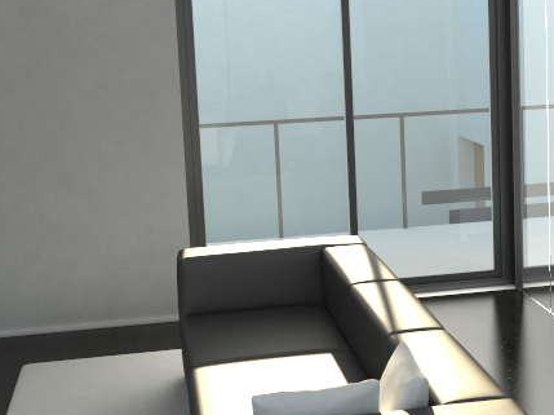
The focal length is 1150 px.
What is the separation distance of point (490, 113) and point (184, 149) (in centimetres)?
190

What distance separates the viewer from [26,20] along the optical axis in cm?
652

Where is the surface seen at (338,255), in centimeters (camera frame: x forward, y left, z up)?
(535, -29, -22)

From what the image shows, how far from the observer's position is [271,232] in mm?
6998

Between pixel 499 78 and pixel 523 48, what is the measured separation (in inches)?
14.2

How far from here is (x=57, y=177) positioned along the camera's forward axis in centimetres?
669

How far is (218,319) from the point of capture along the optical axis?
5.41 m

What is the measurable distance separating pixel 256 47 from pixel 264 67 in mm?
130

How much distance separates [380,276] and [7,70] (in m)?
2.75

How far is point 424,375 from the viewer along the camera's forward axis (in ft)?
11.1

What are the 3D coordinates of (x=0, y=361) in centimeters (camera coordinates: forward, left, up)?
(633, 145, -81)

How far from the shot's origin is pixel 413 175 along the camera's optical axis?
706 cm

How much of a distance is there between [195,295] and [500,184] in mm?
2451

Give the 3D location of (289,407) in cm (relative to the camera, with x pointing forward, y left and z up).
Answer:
(331, -4, -57)

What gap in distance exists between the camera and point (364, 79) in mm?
6924

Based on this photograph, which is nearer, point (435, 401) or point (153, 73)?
point (435, 401)

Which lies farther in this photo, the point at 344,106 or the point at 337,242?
the point at 344,106

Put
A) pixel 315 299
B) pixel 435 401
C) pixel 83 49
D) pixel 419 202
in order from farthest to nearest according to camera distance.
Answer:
pixel 419 202 > pixel 83 49 > pixel 315 299 > pixel 435 401

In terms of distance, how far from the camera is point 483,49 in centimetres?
698

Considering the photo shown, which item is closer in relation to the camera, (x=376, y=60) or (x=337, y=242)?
(x=337, y=242)

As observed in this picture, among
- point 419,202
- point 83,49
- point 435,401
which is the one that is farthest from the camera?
point 419,202

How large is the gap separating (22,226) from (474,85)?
281 centimetres

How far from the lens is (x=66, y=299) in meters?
6.82
